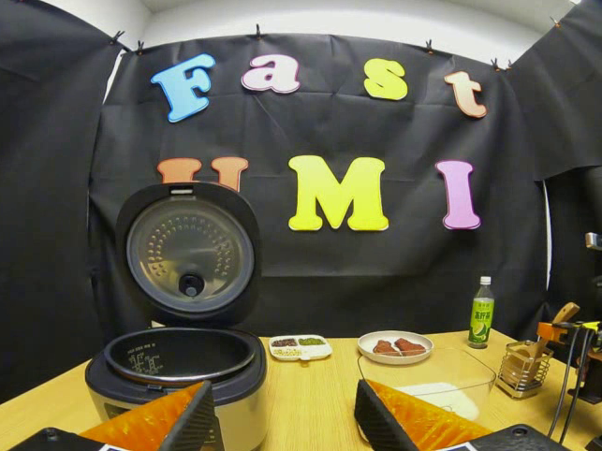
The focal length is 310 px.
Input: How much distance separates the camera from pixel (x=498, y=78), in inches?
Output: 42.9 inches.
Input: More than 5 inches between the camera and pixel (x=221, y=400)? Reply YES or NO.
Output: YES.
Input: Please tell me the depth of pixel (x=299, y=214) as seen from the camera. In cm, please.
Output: 102.0 centimetres.
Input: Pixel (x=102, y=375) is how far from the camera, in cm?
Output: 24.3 centimetres.
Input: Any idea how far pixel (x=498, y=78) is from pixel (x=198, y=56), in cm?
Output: 142.3 centimetres.
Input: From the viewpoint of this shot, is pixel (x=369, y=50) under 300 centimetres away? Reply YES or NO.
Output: YES.
